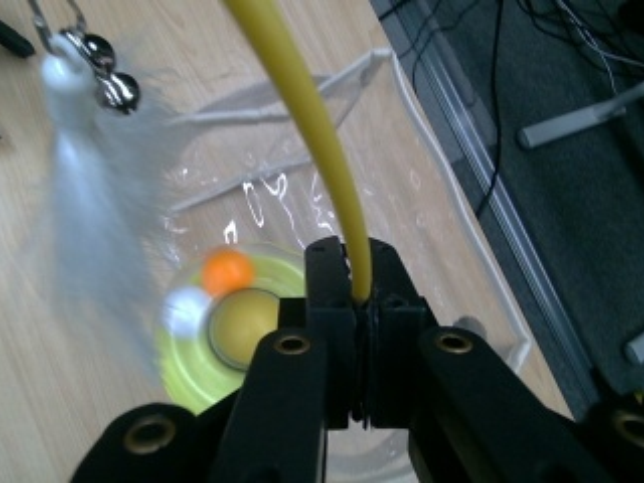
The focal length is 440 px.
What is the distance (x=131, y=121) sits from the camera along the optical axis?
1.474 ft

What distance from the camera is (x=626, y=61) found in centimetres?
176.1

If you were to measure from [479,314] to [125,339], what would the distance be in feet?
1.32

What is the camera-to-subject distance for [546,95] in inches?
63.71

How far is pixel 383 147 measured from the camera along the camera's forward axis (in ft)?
1.77

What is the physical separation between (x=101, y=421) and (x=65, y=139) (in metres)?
0.27

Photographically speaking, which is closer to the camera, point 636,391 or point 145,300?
point 145,300

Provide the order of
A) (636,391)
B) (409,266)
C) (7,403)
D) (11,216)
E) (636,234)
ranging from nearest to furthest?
(7,403), (11,216), (409,266), (636,391), (636,234)

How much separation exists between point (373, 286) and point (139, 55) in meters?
0.48

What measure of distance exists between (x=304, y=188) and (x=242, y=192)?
7.1 cm

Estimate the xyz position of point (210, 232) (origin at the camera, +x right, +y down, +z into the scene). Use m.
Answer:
(-0.117, -0.009, 0.454)

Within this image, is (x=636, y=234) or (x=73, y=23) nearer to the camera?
(x=73, y=23)

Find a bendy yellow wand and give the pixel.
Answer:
(306,109)

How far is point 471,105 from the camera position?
1.51 metres

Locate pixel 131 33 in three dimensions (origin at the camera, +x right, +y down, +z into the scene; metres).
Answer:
(-0.208, -0.227, 0.469)

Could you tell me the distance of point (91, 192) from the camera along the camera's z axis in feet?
1.39

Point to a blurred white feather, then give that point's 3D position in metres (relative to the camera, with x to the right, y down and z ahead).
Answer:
(87, 222), at (-0.228, -0.018, 0.417)

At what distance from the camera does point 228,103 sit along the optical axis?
485mm

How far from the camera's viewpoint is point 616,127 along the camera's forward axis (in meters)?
1.70

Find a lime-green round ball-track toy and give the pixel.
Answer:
(188, 351)
